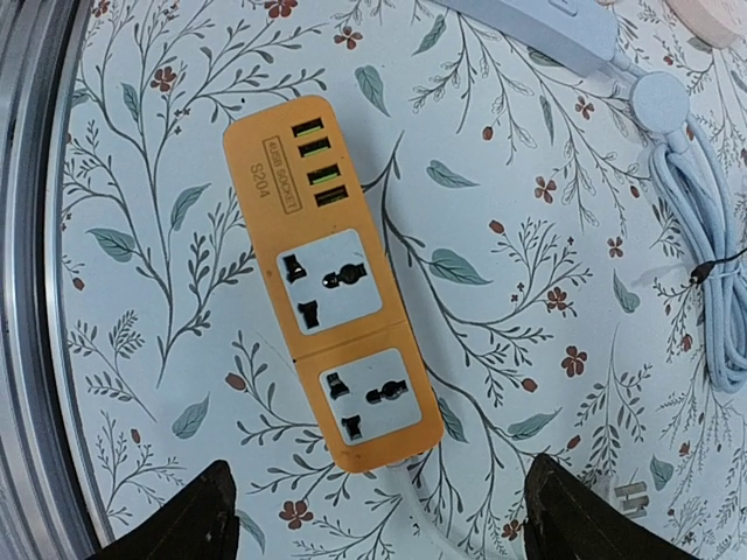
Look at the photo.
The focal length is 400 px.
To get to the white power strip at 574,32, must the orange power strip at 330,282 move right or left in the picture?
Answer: Right
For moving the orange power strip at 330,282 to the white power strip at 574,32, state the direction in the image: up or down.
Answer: Up
